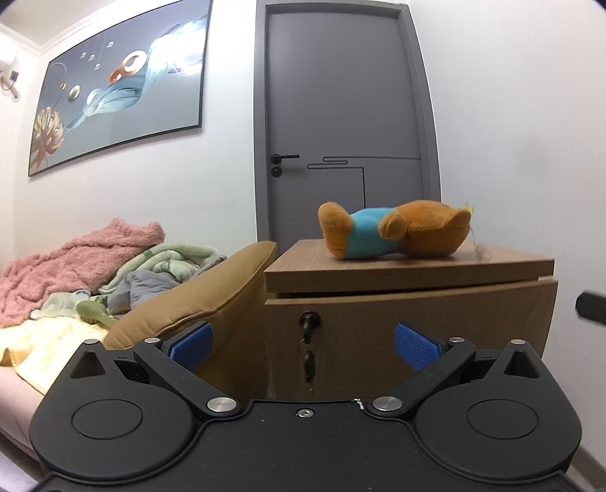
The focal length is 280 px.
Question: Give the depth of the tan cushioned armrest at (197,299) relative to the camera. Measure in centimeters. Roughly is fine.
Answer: The tan cushioned armrest at (197,299) sits about 29 cm away.

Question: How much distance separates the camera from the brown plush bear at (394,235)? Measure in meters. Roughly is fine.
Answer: Approximately 0.30 m.

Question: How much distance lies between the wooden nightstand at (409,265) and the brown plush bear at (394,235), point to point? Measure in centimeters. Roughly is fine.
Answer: Looks like 4 cm.

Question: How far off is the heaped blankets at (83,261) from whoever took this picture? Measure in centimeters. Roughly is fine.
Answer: Maybe 77 cm.

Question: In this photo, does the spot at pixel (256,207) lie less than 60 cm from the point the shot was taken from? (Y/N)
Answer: N

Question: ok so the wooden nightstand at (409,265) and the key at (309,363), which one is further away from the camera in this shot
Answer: It's the wooden nightstand.

